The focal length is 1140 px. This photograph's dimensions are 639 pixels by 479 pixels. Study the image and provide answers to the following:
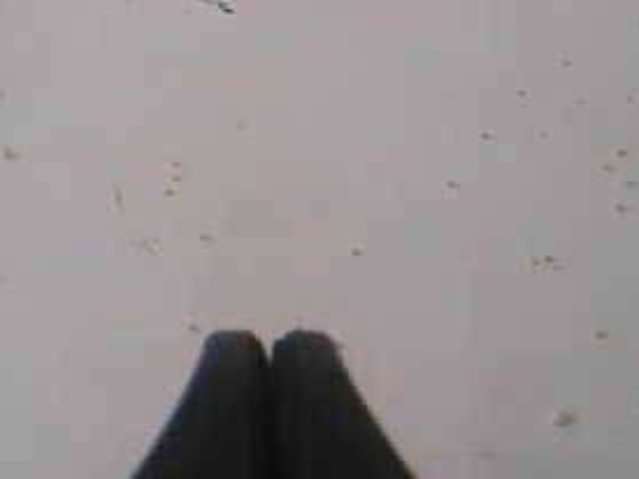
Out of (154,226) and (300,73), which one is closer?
(154,226)

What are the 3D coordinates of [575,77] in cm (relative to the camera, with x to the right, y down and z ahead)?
(6.6, -4.2, 29.9)

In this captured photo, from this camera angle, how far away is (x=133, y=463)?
9.48 inches

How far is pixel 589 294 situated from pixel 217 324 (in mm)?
83

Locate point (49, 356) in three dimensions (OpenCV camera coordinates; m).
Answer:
(-0.060, 0.026, 0.255)

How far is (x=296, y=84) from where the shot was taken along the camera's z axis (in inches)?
11.77

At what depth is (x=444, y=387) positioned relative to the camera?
25.0 centimetres

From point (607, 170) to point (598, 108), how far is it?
0.79 inches

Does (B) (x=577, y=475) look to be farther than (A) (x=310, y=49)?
No

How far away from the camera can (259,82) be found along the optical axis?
0.299 metres

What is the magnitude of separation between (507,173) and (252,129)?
0.065 meters

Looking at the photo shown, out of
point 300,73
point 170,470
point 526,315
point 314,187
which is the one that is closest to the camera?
point 170,470

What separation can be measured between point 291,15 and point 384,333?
0.336ft

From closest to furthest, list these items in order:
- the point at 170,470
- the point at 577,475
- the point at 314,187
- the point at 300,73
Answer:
1. the point at 170,470
2. the point at 577,475
3. the point at 314,187
4. the point at 300,73

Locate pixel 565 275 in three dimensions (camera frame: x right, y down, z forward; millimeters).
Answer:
(55, 8, 265)

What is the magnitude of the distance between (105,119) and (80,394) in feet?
0.253

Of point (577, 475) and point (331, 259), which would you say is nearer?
point (577, 475)

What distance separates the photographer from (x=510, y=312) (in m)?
0.260

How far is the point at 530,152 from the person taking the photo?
11.23 inches

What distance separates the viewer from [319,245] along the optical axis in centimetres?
27.1

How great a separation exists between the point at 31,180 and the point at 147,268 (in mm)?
41

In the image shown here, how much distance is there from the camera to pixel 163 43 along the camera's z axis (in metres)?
0.308

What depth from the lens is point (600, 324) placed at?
0.258 metres
